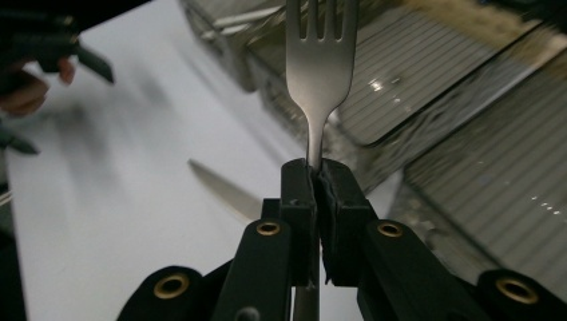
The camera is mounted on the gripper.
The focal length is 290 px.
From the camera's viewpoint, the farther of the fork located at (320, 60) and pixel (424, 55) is pixel (424, 55).
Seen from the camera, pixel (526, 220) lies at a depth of 8.4 inches.
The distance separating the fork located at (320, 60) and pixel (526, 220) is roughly 8.9 inches.
